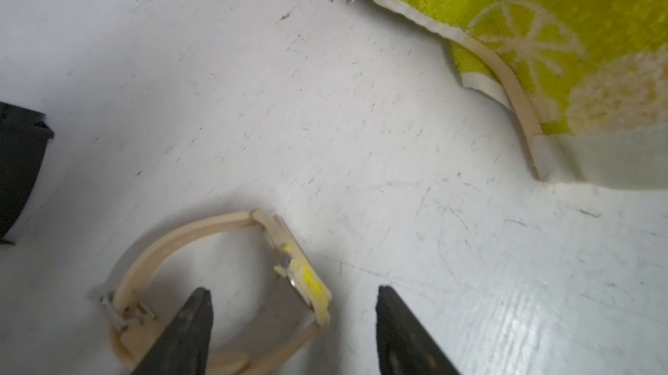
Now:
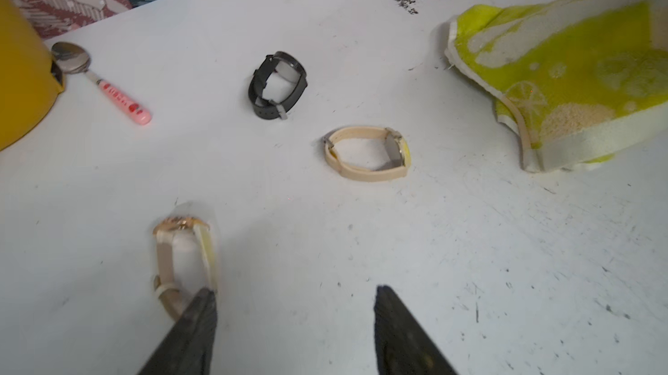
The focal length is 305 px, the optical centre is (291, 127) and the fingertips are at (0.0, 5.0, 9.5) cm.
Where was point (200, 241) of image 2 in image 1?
out of view
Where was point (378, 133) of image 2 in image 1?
[239, 223]
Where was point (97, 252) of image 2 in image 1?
out of view
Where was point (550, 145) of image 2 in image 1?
[601, 142]
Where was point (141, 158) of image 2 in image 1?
out of view
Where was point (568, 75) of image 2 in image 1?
out of view
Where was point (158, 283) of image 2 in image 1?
out of view
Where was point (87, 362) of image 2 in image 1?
out of view
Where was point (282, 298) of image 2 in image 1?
out of view
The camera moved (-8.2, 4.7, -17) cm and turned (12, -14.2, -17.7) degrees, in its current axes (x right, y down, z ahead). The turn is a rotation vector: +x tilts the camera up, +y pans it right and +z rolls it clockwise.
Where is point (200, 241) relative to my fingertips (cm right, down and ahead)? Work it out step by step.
In image 1: out of view, so can't triangulate
Depth ≈ 21.1 cm
Right of the camera ≈ -6.4 cm
Down from the camera ≈ 7.4 cm
Offset = (right, down, depth) - fingertips = (-6.4, 7.4, 21.1) - (0.0, 5.0, 9.5) = (-6.4, 2.4, 11.6) cm
Between the fingers? no
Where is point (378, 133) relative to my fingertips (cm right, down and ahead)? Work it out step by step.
In image 1: (239, 223)
Lens distortion: small
With the camera's turn undone = (239, 223) rotated by (-12, 14.2, 17.7) degrees = (274, 285)
Parallax in y = 285 - 133 = 152 px
Pixels from centre = 285 - 127 = 158 px
Depth = (focal length × move down - pixels from centre × move ahead) / parallax = (305 × 4.7 - 158 × (-17)) / 152 = (1433.5 - (-2686)) / 152 = 4119.5 / 152 = 27.1 cm
Right of the camera = (x - centre x) × depth / focal length = (378 - 291) × 27.1 / 305 = 7.7 cm
Down from the camera = (y - centre y) × depth / focal length = (133 - 127) × 27.1 / 305 = 0.5 cm
Offset = (right, down, depth) - fingertips = (7.7, 0.5, 27.1) - (0.0, 5.0, 9.5) = (7.7, -4.5, 17.6) cm
Between the fingers? no
